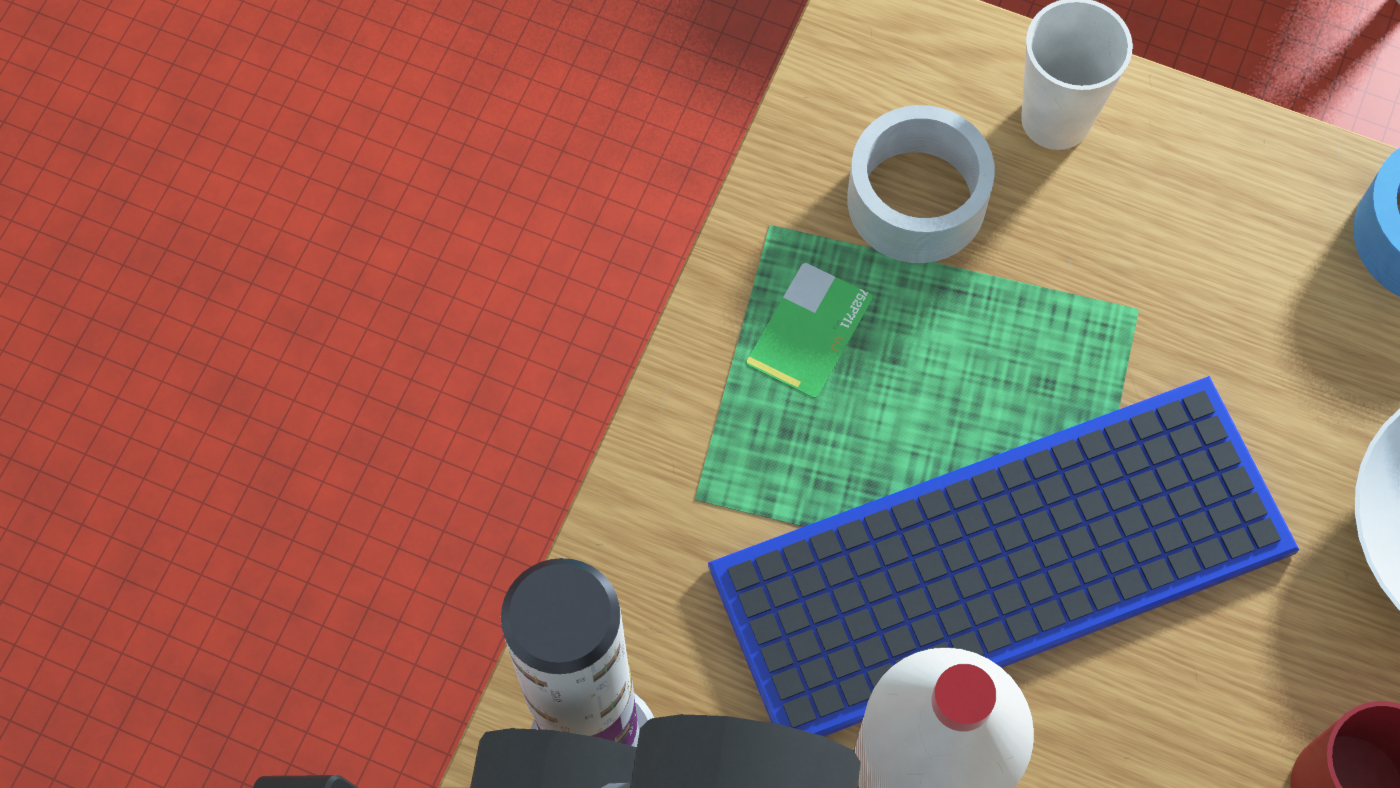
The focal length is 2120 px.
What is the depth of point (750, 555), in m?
1.361
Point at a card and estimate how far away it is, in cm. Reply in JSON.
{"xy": [809, 330], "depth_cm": 143.3}
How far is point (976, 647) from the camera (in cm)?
133.4
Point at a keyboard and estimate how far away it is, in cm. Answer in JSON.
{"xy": [1003, 555], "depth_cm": 136.0}
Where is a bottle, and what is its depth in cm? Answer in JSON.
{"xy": [945, 725], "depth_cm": 103.3}
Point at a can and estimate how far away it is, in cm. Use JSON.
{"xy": [567, 645], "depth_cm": 92.8}
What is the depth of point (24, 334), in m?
2.101
